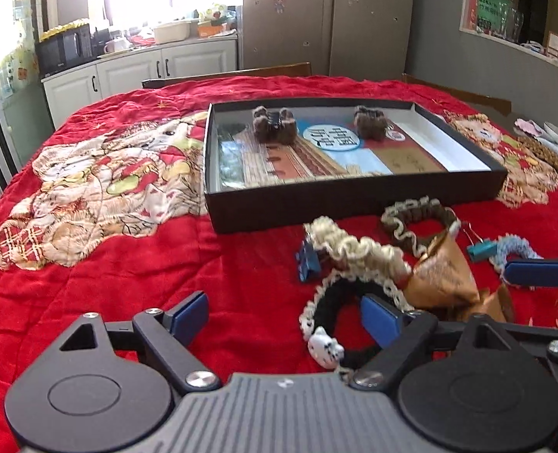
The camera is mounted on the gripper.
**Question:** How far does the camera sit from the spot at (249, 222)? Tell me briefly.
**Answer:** I'd say 22.3 cm.

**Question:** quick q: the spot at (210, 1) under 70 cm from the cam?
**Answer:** no

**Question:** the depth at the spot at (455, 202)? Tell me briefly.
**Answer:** Looks like 25.7 cm.

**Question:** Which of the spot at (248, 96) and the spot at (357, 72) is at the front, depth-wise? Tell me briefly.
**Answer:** The closer one is the spot at (248, 96).

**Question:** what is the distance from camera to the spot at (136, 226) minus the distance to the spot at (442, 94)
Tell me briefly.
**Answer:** Roughly -36.0 cm.

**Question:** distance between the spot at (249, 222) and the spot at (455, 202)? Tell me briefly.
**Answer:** My estimate is 20.9 cm.

